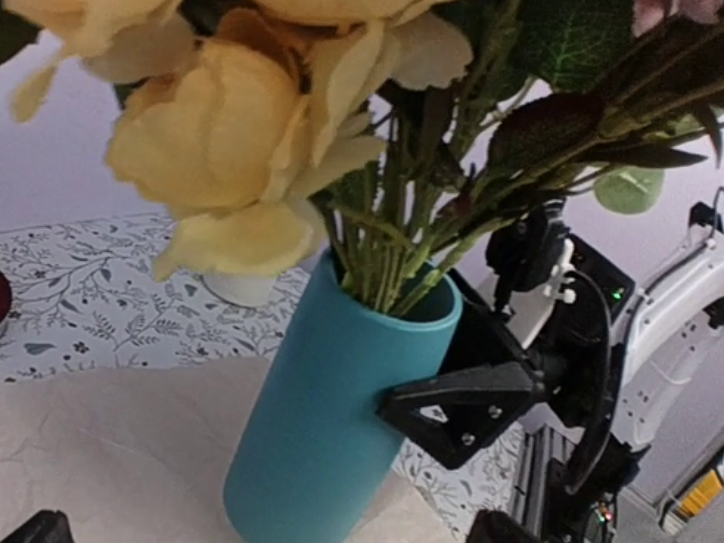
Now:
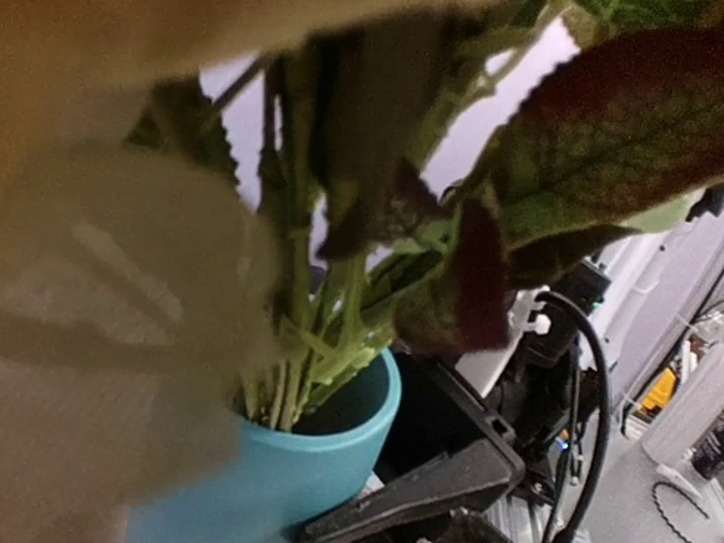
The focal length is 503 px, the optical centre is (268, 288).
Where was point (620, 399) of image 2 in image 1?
[663, 495]
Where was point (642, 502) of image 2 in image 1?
out of view
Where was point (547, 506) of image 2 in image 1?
out of view
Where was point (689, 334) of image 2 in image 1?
out of view
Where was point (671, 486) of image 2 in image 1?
out of view
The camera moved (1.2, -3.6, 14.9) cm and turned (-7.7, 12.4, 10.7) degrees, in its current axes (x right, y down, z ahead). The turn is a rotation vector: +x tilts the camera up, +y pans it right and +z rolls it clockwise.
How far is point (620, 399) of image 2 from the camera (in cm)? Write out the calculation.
In image 1: (663, 495)
Lens distortion: too large to triangulate
Depth ≈ 67.6 cm
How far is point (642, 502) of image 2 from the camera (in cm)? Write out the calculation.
In image 1: out of view, so can't triangulate
Depth ≈ 49.8 cm
